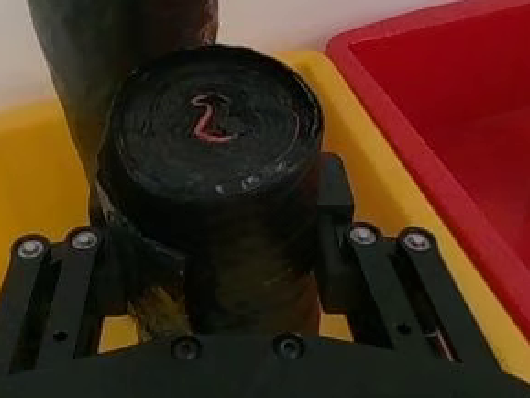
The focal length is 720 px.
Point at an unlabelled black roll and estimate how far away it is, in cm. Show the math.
Location: (209, 154)
Opposite edges: (101, 191), (316, 191)
Apparent span = 316 - 101 = 215 px
Actual span ≈ 4.6 cm
Depth = focal length * actual span / apparent span = 720 * 4.6 / 215 = 15.4 cm
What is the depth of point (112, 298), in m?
0.16
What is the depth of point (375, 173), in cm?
26.5
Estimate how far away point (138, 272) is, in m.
0.16
